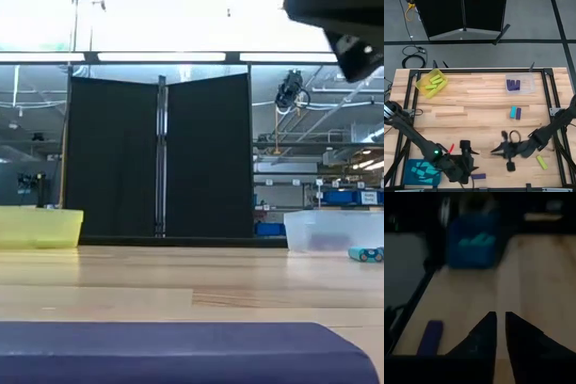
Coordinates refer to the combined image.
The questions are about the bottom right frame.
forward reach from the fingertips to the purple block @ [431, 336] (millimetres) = 124
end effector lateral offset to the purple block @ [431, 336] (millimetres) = left by 92
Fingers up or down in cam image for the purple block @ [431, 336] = down
